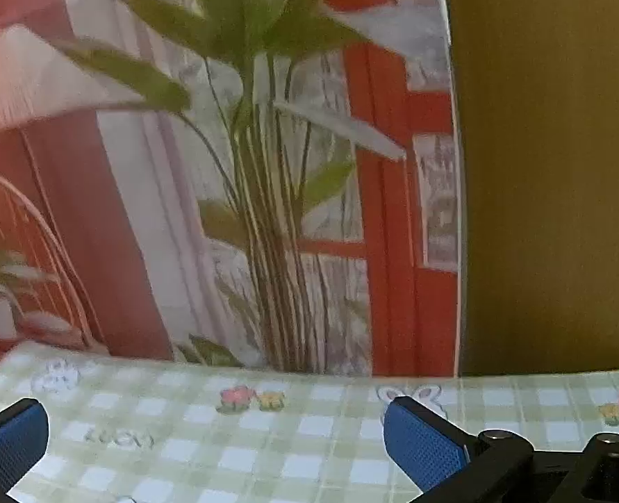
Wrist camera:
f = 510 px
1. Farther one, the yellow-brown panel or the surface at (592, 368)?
surface at (592, 368)
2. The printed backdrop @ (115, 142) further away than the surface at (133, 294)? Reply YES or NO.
NO
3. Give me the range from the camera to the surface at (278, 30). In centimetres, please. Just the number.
50.8
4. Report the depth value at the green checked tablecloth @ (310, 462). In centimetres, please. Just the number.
49.2
